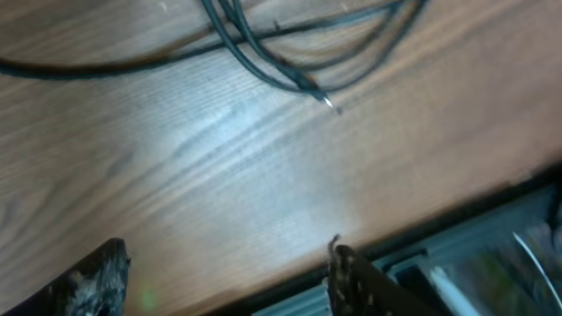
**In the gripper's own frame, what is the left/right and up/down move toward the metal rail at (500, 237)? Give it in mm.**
Right 268 mm, down 181 mm.

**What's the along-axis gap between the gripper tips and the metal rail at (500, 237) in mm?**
About 206 mm.

